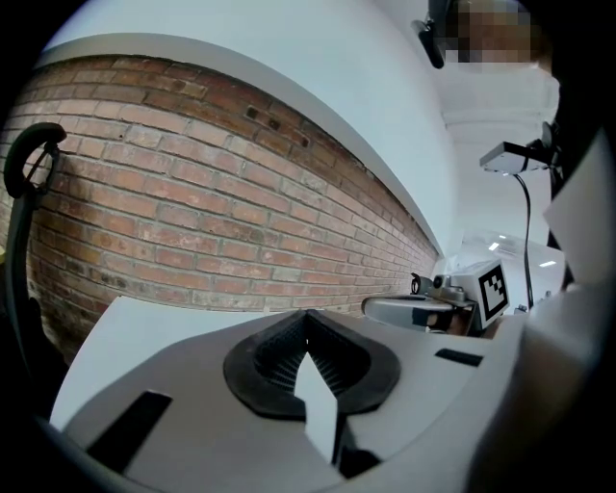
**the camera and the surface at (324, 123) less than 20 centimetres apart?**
No.

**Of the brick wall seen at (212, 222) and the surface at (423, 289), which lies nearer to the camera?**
brick wall seen at (212, 222)

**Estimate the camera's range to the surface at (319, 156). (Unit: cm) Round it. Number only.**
47

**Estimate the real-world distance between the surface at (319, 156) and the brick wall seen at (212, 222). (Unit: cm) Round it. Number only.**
41

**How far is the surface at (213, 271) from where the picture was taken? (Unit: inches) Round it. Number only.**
15

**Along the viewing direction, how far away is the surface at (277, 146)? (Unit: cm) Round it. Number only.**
39

